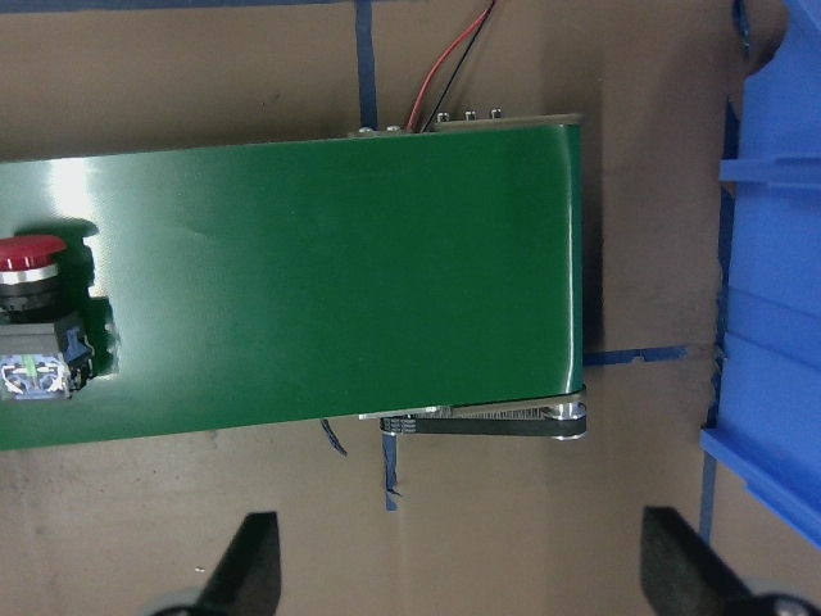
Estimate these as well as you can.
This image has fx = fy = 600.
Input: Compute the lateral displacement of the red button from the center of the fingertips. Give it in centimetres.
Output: Left 20 centimetres
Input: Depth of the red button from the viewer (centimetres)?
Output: 28 centimetres
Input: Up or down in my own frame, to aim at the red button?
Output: Up
